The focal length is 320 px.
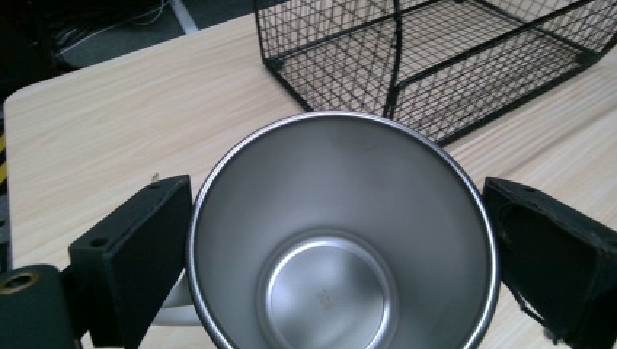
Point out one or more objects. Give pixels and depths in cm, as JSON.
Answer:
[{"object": "shiny steel cup", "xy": [342, 240], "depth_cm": 11.8}]

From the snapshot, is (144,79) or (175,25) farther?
(175,25)

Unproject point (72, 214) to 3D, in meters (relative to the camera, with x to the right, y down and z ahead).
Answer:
(-0.190, 0.032, 0.252)

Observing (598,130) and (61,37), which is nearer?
(598,130)

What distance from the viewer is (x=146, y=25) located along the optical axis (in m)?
1.702

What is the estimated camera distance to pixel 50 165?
0.934ft

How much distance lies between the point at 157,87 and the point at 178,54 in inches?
2.62

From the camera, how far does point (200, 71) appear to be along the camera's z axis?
14.34 inches

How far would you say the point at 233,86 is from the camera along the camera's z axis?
345 millimetres

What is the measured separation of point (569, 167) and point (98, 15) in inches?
85.89

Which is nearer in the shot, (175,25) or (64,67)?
(64,67)

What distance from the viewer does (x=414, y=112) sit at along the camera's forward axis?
0.309 meters

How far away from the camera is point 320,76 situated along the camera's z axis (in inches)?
13.78

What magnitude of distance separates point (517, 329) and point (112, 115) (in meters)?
0.387

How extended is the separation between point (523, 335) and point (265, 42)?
0.384m

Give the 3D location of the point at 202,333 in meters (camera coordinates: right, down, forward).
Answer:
(-0.067, 0.100, 0.198)

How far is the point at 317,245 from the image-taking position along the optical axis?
11.8 centimetres

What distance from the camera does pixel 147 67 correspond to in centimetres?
37.3
